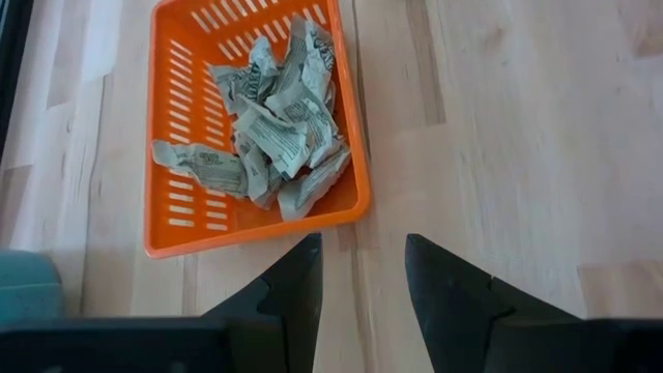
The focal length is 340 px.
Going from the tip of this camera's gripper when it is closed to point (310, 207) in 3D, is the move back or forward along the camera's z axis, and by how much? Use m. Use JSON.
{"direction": "forward", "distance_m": 0.070}

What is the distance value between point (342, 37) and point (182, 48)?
0.12 m

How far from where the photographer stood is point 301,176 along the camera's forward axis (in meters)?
0.19

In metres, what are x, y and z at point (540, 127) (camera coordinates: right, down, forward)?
(0.101, -0.030, 0.163)

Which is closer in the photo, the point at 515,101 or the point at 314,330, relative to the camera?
the point at 314,330

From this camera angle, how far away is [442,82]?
7.32 inches

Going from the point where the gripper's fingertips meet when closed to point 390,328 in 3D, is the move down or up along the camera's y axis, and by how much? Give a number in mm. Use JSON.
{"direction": "down", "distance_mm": 50}

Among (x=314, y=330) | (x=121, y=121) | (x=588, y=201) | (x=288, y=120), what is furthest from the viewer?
(x=121, y=121)

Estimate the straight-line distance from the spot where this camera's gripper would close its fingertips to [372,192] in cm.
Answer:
7.9

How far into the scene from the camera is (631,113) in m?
0.15

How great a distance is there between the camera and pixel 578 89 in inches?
6.35

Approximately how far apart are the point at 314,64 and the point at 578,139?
5.47 inches

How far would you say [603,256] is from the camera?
14.3 centimetres

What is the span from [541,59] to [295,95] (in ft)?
0.43

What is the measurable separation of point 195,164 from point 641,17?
23.4cm

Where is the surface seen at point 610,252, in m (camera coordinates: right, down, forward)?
(0.119, 0.027, 0.143)

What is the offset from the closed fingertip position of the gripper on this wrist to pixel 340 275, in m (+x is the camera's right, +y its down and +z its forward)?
(-0.007, 0.027, 0.072)

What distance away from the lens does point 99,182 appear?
263mm

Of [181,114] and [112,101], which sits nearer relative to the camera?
[181,114]

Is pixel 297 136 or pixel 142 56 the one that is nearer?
pixel 297 136

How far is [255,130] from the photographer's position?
192 mm

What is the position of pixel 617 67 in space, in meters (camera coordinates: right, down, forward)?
(0.135, -0.058, 0.158)

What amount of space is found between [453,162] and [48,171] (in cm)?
33.2

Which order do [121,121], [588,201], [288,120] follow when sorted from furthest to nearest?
[121,121] > [288,120] > [588,201]

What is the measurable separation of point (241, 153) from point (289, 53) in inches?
2.69

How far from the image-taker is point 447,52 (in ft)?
0.62

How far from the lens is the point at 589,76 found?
0.528 feet
